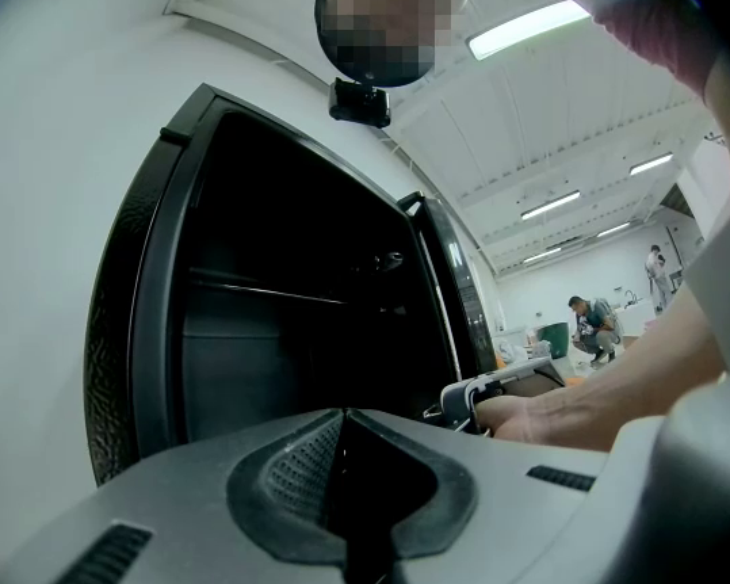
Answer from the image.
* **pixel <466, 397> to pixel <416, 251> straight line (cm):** 26.8
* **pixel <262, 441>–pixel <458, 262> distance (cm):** 37.2
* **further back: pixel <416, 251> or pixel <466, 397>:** pixel <416, 251>
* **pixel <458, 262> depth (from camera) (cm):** 35.1
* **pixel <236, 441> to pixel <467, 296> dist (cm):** 35.0
